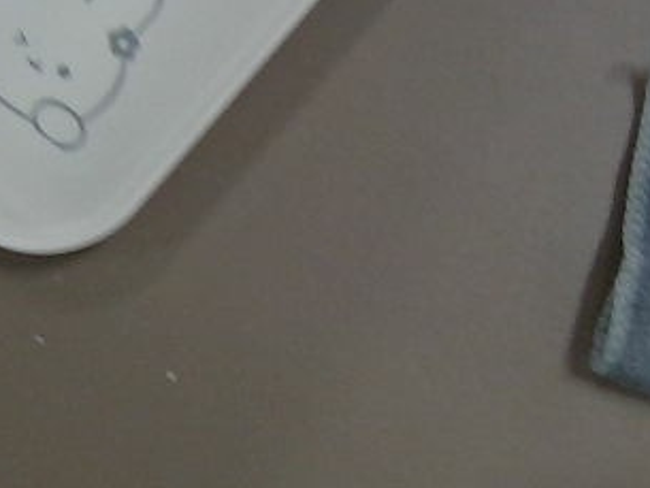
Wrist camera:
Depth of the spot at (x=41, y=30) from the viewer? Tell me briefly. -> About 0.314 meters from the camera.
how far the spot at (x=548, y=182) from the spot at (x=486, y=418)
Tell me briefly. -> They're about 0.079 meters apart.
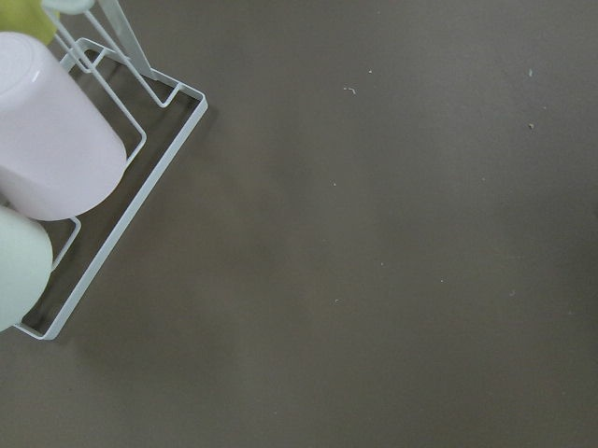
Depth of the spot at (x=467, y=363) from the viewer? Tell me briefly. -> About 0.319 meters from the camera.
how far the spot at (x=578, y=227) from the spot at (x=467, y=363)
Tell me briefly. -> They're about 0.148 meters apart.
